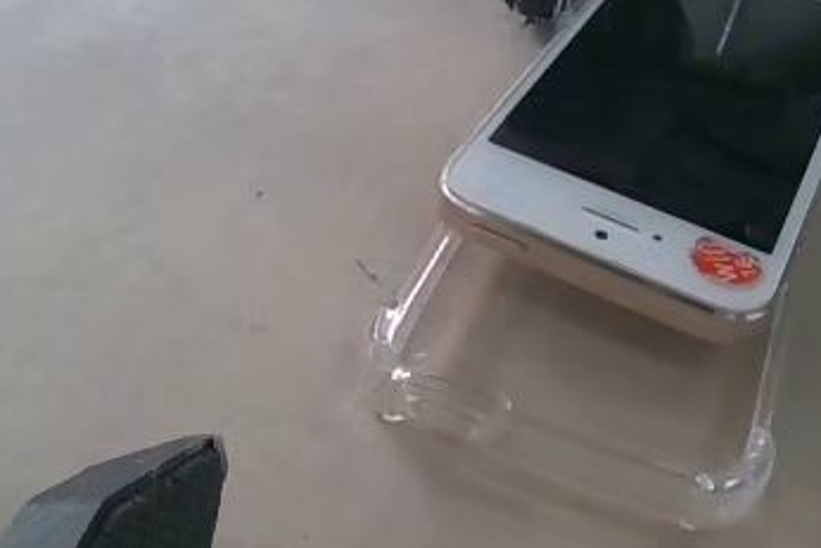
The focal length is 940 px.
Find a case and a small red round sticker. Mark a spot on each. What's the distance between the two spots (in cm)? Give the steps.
Case: pixel (644, 416), depth ≈ 15.0 cm
Small red round sticker: pixel (729, 266), depth ≈ 14.8 cm
Difference in the image plane ≈ 2.7 cm
Depth difference = 15.0 - 14.8 = 0.2 cm
Total distance = sqrt(difference in the image plane^2 + depth difference^2) = sqrt(2.7^2 + 0.2^2) = 2.7 cm
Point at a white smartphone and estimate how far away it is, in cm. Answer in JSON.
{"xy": [648, 162], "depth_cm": 16.4}
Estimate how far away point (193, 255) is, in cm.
16.2
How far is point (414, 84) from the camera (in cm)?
20.2
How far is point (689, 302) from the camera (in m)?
0.144
